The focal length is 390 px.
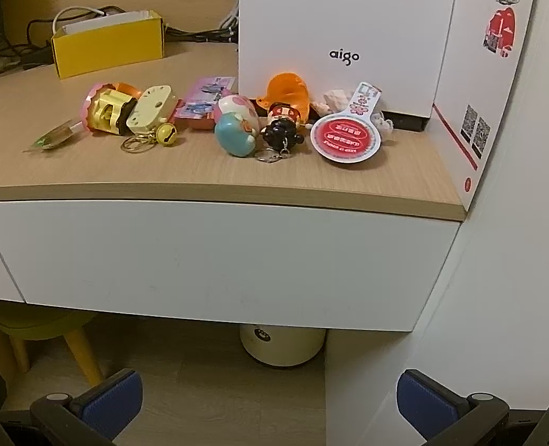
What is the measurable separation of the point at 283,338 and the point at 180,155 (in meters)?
0.692

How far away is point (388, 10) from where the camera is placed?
31.9 cm

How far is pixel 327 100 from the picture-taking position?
0.353 m

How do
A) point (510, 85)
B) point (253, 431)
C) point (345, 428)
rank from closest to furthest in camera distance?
point (510, 85) < point (345, 428) < point (253, 431)

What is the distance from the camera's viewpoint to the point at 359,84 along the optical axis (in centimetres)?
36.1

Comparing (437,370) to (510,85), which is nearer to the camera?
(510,85)

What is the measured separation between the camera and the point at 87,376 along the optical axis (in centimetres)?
85.9

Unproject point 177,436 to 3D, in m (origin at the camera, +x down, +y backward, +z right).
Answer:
(0.522, -0.846, -0.243)

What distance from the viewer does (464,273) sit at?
28.8 centimetres

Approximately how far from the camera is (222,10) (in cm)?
68.7

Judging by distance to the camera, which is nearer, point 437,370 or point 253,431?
point 437,370

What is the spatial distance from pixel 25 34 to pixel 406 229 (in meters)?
0.887

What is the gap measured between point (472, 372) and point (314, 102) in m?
0.282

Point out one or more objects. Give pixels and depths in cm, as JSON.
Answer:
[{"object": "small cream cylindrical bin", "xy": [282, 345], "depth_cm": 93.8}]

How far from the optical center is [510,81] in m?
0.216

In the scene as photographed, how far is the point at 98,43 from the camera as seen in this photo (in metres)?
0.547

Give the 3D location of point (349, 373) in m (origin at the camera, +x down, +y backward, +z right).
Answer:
(0.283, -0.699, 0.145)

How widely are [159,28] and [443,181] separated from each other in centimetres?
50.4
